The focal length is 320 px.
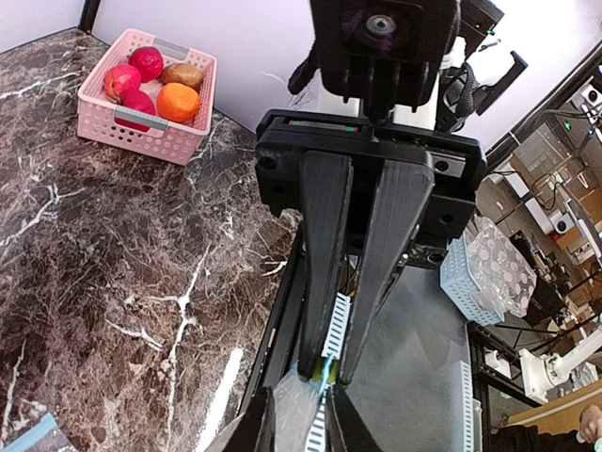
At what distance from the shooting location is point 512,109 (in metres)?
0.554

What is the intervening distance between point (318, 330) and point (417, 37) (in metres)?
0.091

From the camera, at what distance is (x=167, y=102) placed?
0.500m

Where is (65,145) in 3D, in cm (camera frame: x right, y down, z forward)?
(-34.0, -12.2, 38.9)

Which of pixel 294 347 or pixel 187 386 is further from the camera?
pixel 294 347

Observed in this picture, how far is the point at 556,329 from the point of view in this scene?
2.817 m

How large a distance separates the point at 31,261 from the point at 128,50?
48.2 cm

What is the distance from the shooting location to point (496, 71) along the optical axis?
301 millimetres

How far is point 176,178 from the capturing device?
0.480 metres

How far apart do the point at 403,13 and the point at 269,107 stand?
2.235ft

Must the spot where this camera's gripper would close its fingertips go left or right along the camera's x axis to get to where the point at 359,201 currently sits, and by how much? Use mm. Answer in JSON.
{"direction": "right", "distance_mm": 25}

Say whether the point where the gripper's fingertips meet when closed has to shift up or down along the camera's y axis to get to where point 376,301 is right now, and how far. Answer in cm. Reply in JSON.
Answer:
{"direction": "up", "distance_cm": 3.0}

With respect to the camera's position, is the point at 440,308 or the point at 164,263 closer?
the point at 164,263

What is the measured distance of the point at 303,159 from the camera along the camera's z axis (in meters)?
0.120

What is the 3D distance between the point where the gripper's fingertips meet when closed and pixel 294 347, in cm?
34.5

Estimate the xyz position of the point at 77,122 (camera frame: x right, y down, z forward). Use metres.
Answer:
(-0.349, -0.169, 0.424)

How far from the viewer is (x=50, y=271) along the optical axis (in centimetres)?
29.2

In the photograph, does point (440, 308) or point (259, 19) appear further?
point (440, 308)

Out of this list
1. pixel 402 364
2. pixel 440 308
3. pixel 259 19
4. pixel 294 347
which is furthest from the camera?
pixel 440 308

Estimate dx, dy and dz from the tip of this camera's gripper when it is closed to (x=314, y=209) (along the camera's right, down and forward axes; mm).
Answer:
(5, -60, 22)

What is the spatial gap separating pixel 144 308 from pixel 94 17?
77.2 cm

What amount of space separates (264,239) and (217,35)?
46.8cm

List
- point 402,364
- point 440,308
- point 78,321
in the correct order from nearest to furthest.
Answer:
1. point 78,321
2. point 402,364
3. point 440,308

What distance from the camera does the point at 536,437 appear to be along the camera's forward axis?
0.652 meters

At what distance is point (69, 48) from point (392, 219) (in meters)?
0.757

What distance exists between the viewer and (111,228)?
371mm

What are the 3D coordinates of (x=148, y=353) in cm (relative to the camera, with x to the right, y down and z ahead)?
(-15.8, 13.8, 31.1)
